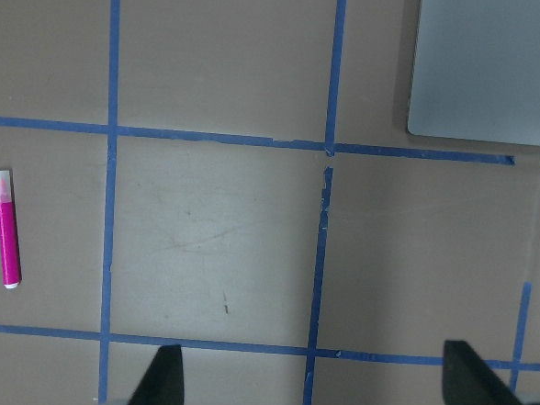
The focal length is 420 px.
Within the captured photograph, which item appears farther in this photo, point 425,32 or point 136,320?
point 136,320

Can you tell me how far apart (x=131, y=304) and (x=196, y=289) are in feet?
0.256

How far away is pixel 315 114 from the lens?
1.516 feet

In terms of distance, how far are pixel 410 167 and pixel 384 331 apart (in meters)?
0.191

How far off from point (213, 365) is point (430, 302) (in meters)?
0.263

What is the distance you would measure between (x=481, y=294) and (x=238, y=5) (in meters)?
0.422

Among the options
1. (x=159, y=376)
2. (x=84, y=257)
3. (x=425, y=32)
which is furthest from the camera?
(x=84, y=257)

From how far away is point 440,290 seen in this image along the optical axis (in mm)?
486

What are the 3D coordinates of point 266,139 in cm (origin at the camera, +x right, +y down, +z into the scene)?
(-0.4, -7.0, 46.7)

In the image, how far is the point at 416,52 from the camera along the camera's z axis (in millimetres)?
447

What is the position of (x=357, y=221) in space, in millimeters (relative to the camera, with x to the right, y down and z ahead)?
(99, 22, 477)

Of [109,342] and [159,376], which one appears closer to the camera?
[159,376]

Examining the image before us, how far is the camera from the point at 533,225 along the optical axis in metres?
0.473

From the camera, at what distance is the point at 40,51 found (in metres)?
0.460

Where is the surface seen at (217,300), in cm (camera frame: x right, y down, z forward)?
(-6.1, 11.3, 49.3)

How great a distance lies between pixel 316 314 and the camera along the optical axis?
1.616ft

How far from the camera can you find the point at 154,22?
17.84 inches

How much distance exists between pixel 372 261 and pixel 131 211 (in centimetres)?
27.8

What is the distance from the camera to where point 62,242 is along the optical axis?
48.8 centimetres

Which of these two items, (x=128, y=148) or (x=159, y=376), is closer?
(x=159, y=376)

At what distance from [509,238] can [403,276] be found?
0.127 m

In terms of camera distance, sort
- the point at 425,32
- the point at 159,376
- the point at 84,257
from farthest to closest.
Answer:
the point at 84,257, the point at 425,32, the point at 159,376

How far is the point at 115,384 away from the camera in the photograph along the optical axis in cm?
50.9
